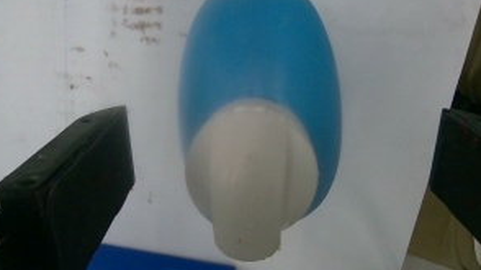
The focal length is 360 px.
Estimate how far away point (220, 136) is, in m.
0.079
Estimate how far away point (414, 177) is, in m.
0.276
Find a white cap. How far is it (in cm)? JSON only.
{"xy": [251, 187], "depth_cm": 7.3}
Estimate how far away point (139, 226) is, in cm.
31.2
